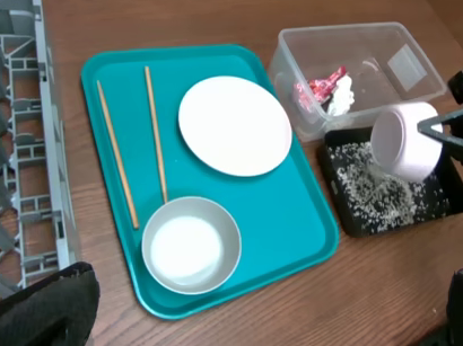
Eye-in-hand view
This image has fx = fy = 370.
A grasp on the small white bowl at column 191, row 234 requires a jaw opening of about 4.7 inches.
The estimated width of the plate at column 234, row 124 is 7.3 inches.
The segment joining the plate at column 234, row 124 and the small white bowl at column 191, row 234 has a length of 7.7 inches.
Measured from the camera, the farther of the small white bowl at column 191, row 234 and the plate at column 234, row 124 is the plate.
